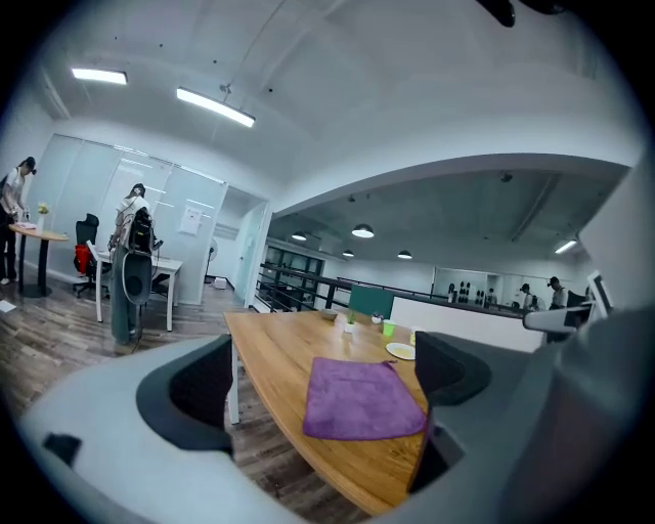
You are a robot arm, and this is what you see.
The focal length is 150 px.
- From this vantage point, how far off is the towel at <360, 398> (metres)? Leave out the unit.
= 0.30
- From this vantage point, how far off is the spot at pixel <367, 349> (metres)? Leave out the unit.
= 0.59
- From this vantage point, how far off is the spot at pixel <393, 351> (metres)? Leave out the unit.
= 0.58
- From this vantage point, how far off is the spot at pixel <221, 256> (metres)? Leave out the unit.
= 4.17
- From this vantage point, how far off is the spot at pixel <192, 294> (metres)? Leave out the unit.
= 2.25
